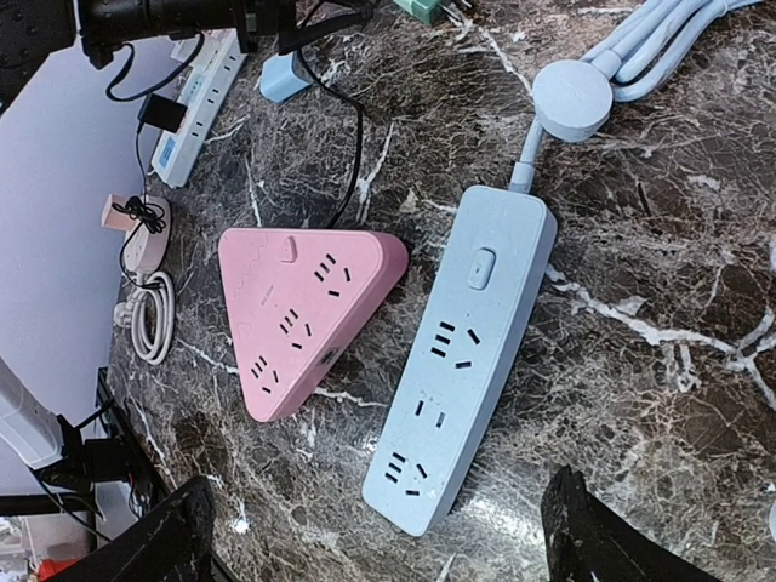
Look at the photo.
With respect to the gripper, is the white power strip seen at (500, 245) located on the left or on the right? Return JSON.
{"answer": "right"}

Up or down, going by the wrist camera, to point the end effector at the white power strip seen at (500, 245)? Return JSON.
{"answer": "up"}

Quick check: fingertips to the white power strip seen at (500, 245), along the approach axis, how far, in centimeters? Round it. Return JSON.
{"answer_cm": 11}

